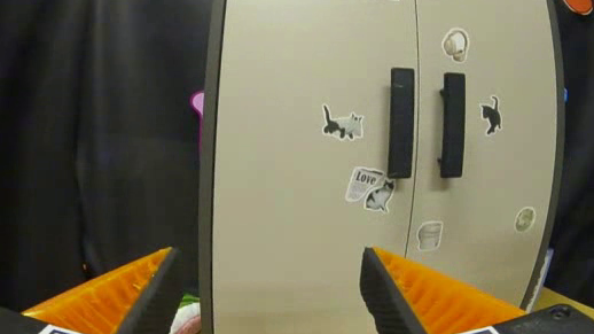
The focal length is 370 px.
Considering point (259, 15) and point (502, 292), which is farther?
point (502, 292)

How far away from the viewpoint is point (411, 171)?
405mm

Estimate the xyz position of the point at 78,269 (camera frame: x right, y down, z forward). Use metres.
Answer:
(-0.565, 0.344, 0.830)

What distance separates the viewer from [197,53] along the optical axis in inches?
30.95

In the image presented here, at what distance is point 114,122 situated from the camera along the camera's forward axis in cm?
80.3

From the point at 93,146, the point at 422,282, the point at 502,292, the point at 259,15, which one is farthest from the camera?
the point at 93,146

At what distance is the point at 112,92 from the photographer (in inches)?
31.05

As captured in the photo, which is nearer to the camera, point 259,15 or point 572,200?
point 259,15

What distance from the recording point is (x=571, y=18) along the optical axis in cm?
79.5

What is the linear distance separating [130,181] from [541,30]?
92.2cm

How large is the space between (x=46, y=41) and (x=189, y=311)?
70.2 centimetres

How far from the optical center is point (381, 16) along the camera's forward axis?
40.9 centimetres

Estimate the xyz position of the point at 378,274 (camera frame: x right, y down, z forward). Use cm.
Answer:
(3.2, 4.9, 13.8)

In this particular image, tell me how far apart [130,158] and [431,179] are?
27.00 inches

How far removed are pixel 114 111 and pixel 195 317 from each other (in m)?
0.56

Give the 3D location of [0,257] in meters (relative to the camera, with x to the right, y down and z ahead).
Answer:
(-0.554, 0.242, 0.522)

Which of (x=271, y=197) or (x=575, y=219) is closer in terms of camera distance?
(x=271, y=197)

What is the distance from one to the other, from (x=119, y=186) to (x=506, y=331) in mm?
901

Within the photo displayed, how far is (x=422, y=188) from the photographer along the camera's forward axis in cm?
44.5

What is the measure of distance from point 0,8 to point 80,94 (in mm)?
372

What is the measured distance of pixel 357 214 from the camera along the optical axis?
0.44 m

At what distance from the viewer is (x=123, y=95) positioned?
79.3 cm

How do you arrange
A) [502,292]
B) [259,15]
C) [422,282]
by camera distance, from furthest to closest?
[502,292]
[259,15]
[422,282]
